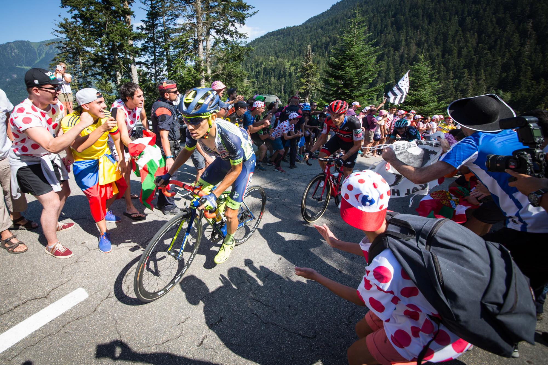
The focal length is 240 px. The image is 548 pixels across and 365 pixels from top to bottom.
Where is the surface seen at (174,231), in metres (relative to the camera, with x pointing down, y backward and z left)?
(0.68, -3.29, 1.38)

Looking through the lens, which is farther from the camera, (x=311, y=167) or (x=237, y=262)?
(x=311, y=167)

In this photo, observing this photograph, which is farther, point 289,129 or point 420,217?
point 289,129

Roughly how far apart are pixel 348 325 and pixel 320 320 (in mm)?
300

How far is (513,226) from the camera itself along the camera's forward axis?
2.23 meters

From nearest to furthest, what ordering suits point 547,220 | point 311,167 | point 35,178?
point 547,220, point 35,178, point 311,167

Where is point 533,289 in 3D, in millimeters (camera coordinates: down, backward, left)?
(1041, -2303, -2533)

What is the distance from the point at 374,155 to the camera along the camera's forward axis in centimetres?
1124

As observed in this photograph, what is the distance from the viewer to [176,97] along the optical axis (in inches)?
210

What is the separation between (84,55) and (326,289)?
29581 mm

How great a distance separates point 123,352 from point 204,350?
683 mm

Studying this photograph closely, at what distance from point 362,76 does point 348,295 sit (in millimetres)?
25253

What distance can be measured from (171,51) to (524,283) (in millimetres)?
25666

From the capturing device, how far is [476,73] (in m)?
79.1

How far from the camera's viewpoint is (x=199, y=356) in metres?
2.05

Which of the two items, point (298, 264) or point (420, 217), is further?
point (298, 264)

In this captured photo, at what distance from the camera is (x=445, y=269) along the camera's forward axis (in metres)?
1.12

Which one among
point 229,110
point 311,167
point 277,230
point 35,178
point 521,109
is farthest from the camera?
point 521,109

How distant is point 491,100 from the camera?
2332 millimetres

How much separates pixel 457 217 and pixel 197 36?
22468mm

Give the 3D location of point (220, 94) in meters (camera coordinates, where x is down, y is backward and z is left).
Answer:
(-2.70, -7.25, 1.65)

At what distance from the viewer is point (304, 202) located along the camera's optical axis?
4.31 m

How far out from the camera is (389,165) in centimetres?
335
